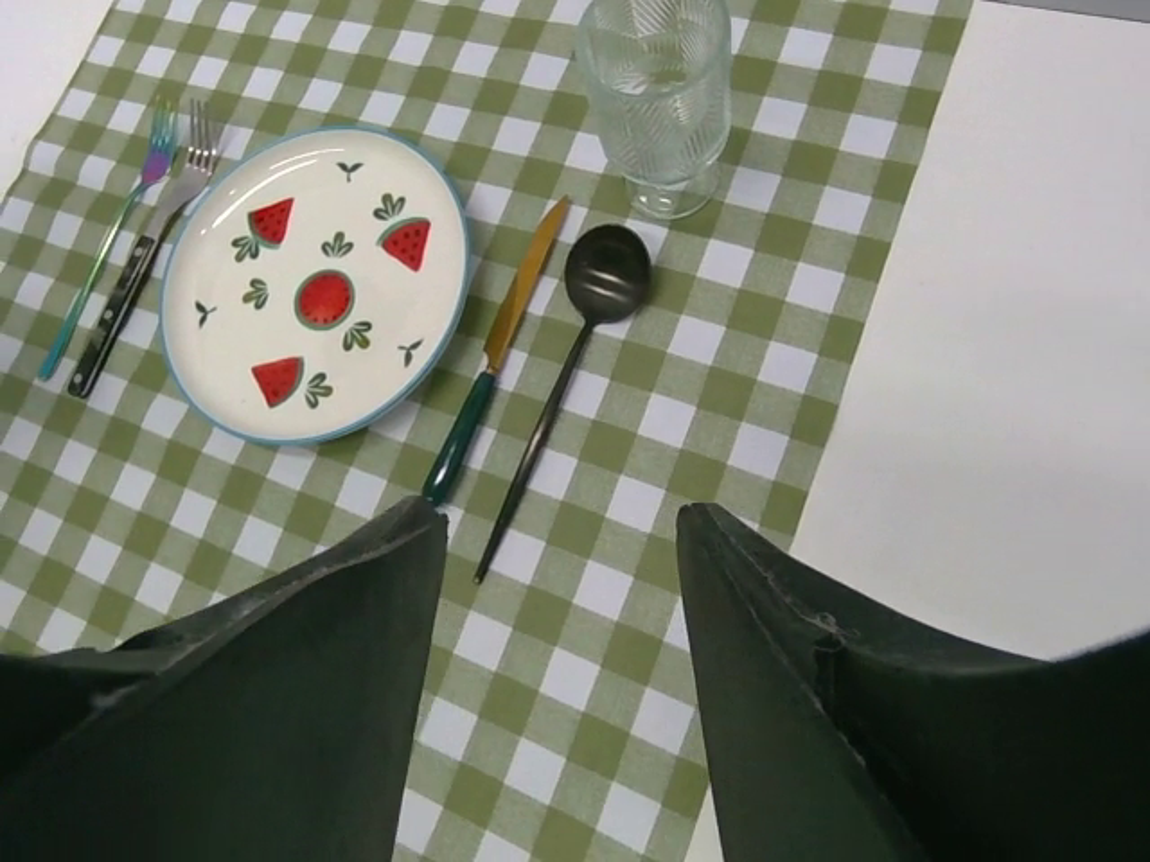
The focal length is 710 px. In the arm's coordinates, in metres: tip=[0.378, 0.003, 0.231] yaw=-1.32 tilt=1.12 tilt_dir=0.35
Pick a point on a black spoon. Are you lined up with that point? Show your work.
Black spoon: at (606, 270)
Going straight down, the gripper lands at: (651, 562)
Error right in the picture ≈ -0.019 m
Error up in the picture ≈ 0.153 m
Picture right, in the arm's axes = (cos(yaw), sin(yaw)) = (cos(-1.32), sin(-1.32)) = (0.248, -0.969)
Picture up, in the arm's axes = (-sin(yaw), cos(yaw)) = (0.969, 0.248)
Move = error right · picture right + error up · picture up = -0.019 · (0.248, -0.969) + 0.153 · (0.969, 0.248) = (0.144, 0.056) m
Goal = tip + move = (0.378, 0.003) + (0.144, 0.056) = (0.522, 0.059) m
Distance to move = √(0.144² + 0.056²) = 0.155 m
Lined up (within 0.02 m)? 0.155 ≥ 0.02, so no
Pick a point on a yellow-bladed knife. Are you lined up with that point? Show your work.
Yellow-bladed knife: at (500, 342)
Going straight down, the gripper lands at: (651, 562)
Error right in the picture ≈ -0.083 m
Error up in the picture ≈ 0.124 m
Picture right, in the arm's axes = (cos(yaw), sin(yaw)) = (cos(-1.32), sin(-1.32)) = (0.248, -0.969)
Picture up, in the arm's axes = (-sin(yaw), cos(yaw)) = (0.969, 0.248)
Move = error right · picture right + error up · picture up = -0.083 · (0.248, -0.969) + 0.124 · (0.969, 0.248) = (0.100, 0.111) m
Goal = tip + move = (0.378, 0.003) + (0.100, 0.111) = (0.478, 0.114) m
Distance to move = √(0.100² + 0.111²) = 0.149 m
Lined up (within 0.02 m)? 0.149 ≥ 0.02, so no
